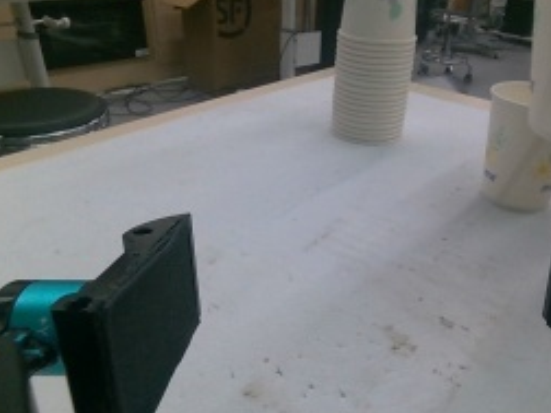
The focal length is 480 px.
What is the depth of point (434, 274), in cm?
28.6
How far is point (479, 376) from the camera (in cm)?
22.0
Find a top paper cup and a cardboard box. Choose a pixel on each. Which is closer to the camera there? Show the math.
Top paper cup: pixel (379, 5), depth ≈ 39.0 cm
Cardboard box: pixel (228, 5), depth ≈ 235.9 cm
Depths: 39.0 < 235.9
Answer: top paper cup
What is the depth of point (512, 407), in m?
0.207
